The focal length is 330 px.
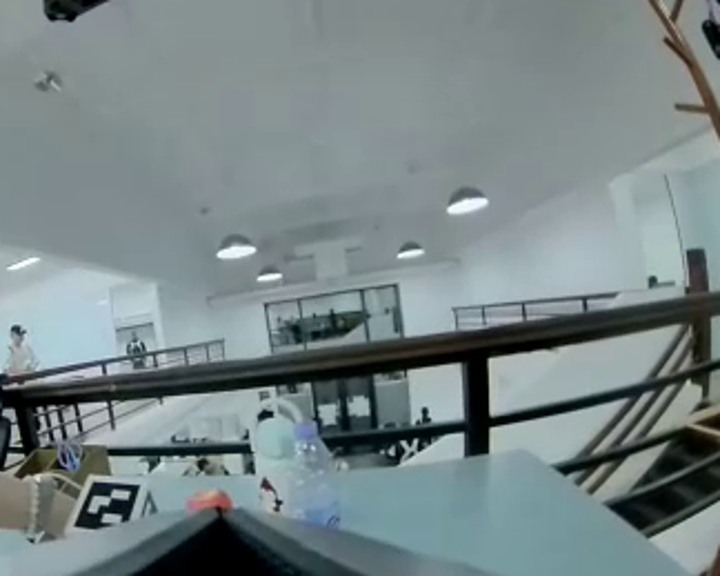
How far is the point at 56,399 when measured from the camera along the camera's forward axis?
69.4 centimetres

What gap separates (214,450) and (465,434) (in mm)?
678

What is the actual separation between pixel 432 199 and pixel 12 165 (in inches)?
248.74

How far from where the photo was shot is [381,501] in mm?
605

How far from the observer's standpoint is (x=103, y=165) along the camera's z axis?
3.131m

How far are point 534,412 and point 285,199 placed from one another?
18.027 feet

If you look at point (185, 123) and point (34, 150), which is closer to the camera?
point (34, 150)

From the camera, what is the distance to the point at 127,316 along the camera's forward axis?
14.386 ft

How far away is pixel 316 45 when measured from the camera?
300.8 cm

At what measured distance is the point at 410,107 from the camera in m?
4.299

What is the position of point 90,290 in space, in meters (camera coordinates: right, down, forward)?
(-4.124, -0.104, 4.095)

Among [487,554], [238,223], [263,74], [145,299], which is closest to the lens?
[487,554]

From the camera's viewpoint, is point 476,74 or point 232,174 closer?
point 476,74

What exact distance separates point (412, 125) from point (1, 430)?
5.214 metres

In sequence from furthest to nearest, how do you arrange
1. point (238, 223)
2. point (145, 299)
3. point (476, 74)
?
point (238, 223) → point (145, 299) → point (476, 74)

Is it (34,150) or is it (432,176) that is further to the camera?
(432,176)

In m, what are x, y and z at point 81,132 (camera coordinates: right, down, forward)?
(-2.782, -1.862, 2.668)

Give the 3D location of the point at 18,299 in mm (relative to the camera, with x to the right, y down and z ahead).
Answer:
(-5436, -40, 3595)

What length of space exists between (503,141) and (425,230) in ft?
7.397

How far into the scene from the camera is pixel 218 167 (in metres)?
4.345

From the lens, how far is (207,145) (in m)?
3.826

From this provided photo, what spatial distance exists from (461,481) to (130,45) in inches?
139.49

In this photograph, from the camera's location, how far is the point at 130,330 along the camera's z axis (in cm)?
437.9
